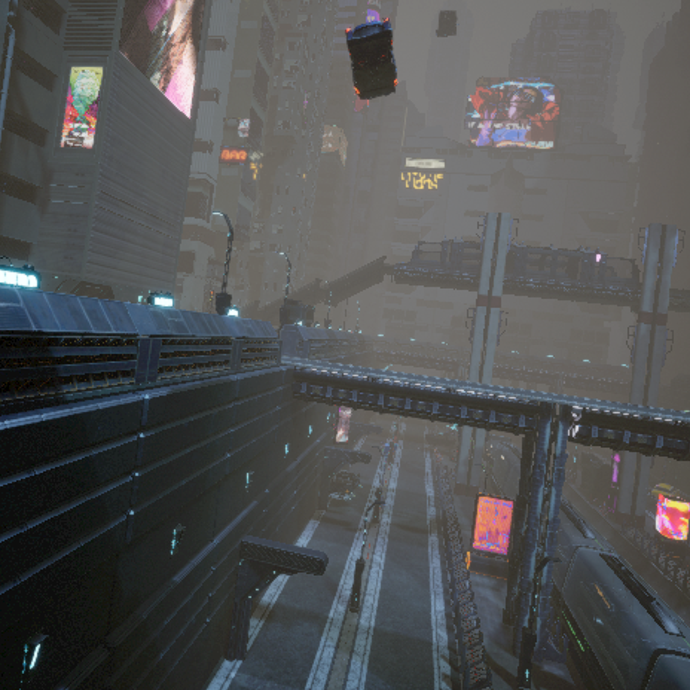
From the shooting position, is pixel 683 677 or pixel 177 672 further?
pixel 683 677

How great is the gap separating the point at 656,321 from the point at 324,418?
102 ft

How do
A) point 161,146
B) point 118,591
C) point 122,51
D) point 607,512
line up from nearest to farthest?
point 118,591
point 161,146
point 607,512
point 122,51

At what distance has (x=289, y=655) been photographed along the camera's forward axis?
21.1 metres

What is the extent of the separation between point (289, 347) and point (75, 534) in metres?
20.9

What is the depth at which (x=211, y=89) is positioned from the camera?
172ft

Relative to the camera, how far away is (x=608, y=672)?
775 inches

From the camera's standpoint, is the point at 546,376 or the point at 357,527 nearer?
the point at 357,527

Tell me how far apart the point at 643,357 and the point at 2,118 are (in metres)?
49.4

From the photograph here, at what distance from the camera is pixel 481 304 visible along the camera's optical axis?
46.0 meters

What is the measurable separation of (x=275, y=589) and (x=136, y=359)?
19262 mm

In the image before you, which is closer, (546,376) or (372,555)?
(372,555)

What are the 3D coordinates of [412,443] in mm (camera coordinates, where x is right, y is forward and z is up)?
(9129, 66747, -13386)

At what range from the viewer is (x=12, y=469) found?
775cm

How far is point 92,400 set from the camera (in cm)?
990

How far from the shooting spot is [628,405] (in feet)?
83.7

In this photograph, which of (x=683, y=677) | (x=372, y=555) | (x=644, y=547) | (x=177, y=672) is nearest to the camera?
(x=177, y=672)

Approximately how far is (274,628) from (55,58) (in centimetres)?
3063

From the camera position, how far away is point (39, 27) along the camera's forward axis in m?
22.3

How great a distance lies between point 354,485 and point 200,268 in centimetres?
3031

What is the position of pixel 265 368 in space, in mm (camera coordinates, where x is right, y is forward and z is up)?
(-3658, 21561, -996)

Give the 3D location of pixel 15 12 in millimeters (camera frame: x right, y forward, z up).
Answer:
(-14510, 19485, 14645)

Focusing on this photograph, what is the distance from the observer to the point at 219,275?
60.0 meters
